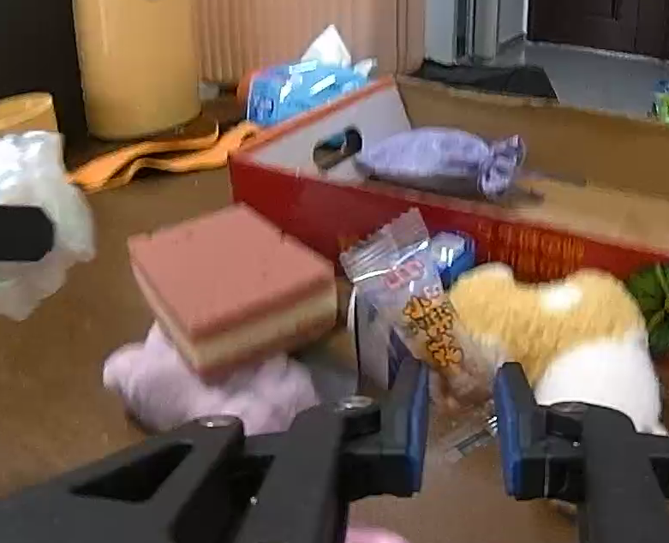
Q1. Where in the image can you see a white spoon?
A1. No white spoon in this image.

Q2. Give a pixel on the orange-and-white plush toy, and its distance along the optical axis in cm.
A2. (570, 319), 26.9 cm

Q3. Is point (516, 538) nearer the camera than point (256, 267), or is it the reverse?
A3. Point (516, 538).

